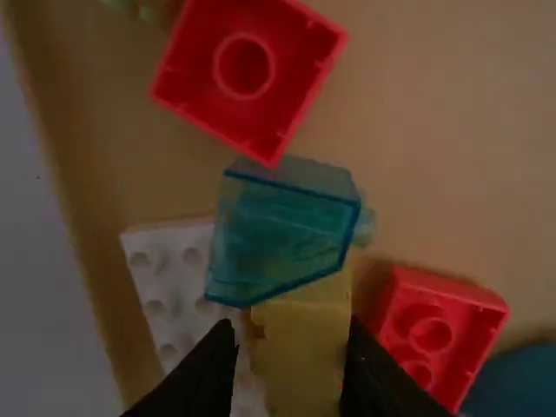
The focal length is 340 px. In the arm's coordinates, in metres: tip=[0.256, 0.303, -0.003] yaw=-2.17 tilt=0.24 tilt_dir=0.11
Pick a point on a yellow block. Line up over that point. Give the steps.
Yellow block: at (301, 360)
Spot straight below the gripper: (287, 334)
Gap right in the picture ≈ 0.006 m
Gap up in the picture ≈ 0.003 m
Picture right, in the arm's axes = (cos(yaw), sin(yaw)) = (cos(-2.17), sin(-2.17)) = (-0.564, -0.826)
Picture up, in the arm's axes = (-sin(yaw), cos(yaw)) = (0.826, -0.564)
Move = gap right · picture right + gap up · picture up = 0.006 · (-0.564, -0.826) + 0.003 · (0.826, -0.564) = (-0.001, -0.007) m
New position = tip + move = (0.256, 0.303) + (-0.001, -0.007) = (0.255, 0.296) m
Distance to move = √((-0.001)² + (-0.007)²) = 0.007 m
Lined up to begin with (within 0.02 m)? 0.007 < 0.02, so yes
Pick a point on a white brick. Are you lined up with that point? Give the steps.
White brick: at (166, 278)
Spot straight below the gripper: (287, 334)
Gap right in the picture ≈ -0.043 m
Gap up in the picture ≈ 0.007 m
Picture right, in the arm's axes = (cos(yaw), sin(yaw)) = (cos(-2.17), sin(-2.17)) = (-0.564, -0.826)
Picture up, in the arm's axes = (-sin(yaw), cos(yaw)) = (0.826, -0.564)
Move = gap right · picture right + gap up · picture up = -0.043 · (-0.564, -0.826) + 0.007 · (0.826, -0.564) = (0.030, 0.032) m
New position = tip + move = (0.256, 0.303) + (0.030, 0.032) = (0.286, 0.335) m
Distance to move = √(0.030² + 0.032²) = 0.044 m
Lined up (within 0.02 m)? 0.044 ≥ 0.02, so no
